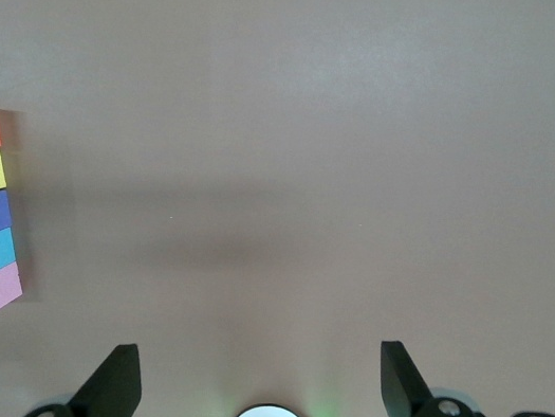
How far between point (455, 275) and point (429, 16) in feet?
1.343

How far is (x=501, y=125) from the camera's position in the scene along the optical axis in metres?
0.616

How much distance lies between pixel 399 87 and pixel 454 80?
0.273 ft

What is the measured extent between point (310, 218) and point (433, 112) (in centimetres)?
25.2

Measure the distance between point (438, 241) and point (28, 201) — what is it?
0.674 metres

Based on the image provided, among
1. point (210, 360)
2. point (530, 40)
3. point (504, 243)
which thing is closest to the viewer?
point (530, 40)

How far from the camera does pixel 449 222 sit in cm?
65.3

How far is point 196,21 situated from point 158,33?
0.060 metres

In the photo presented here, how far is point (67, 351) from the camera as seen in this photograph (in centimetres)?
73.5

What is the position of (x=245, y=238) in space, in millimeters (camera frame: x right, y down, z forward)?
(-51, 49, 674)

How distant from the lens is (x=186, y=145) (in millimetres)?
644

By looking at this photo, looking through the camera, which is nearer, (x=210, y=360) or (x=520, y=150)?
(x=520, y=150)

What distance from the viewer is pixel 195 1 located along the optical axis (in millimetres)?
596

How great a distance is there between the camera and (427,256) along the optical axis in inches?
26.27

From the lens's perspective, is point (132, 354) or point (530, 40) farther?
point (530, 40)

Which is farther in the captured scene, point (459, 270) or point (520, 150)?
point (459, 270)

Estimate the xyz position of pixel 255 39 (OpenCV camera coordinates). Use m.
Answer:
(-0.033, -0.251, 0.604)

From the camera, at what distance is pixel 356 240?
2.187 feet

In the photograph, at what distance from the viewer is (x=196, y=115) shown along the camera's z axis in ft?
2.076

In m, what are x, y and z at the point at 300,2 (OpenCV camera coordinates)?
(0.034, -0.301, 0.590)

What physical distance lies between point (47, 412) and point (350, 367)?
2.226 feet

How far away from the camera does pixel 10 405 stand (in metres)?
0.765

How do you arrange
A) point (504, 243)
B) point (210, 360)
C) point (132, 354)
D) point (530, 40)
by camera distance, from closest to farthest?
point (132, 354)
point (530, 40)
point (504, 243)
point (210, 360)
